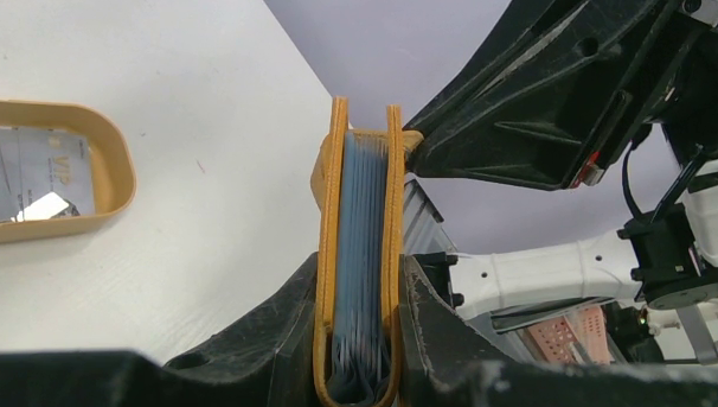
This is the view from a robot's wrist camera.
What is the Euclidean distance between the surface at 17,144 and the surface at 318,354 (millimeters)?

445 millimeters.

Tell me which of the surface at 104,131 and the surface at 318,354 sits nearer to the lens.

The surface at 318,354.

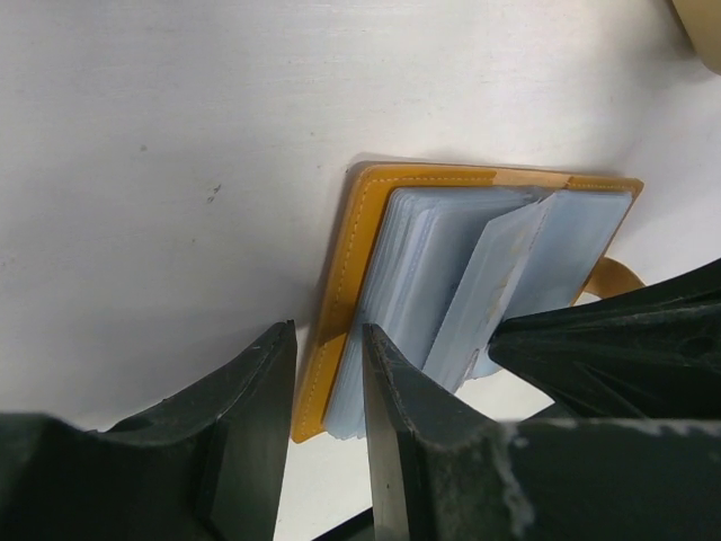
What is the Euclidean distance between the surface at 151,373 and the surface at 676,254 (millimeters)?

321 millimeters.

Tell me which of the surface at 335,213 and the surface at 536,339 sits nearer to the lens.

The surface at 335,213.

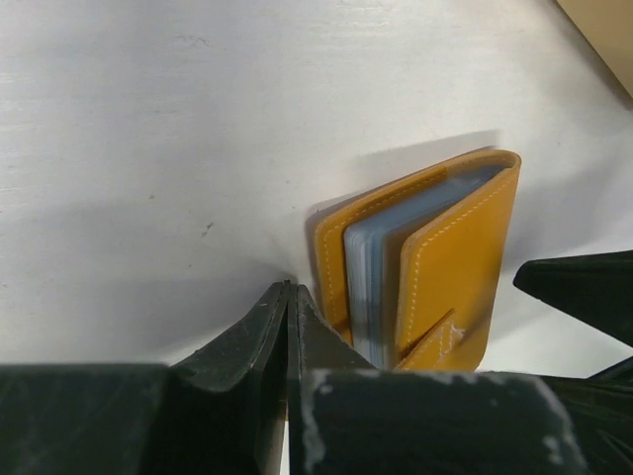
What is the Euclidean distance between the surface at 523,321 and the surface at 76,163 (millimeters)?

242 millimeters.

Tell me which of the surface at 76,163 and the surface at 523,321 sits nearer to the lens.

The surface at 76,163.

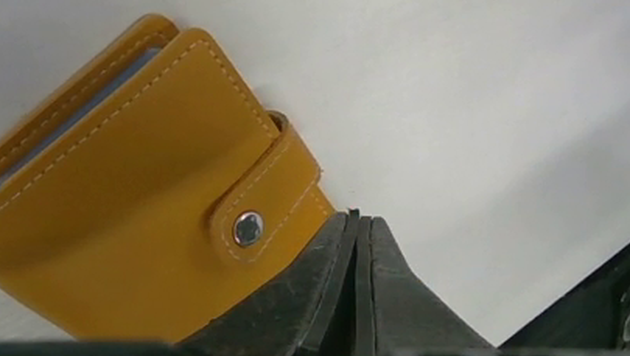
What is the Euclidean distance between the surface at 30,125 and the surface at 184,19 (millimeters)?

46 millimeters.

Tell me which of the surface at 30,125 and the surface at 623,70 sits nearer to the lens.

The surface at 30,125.

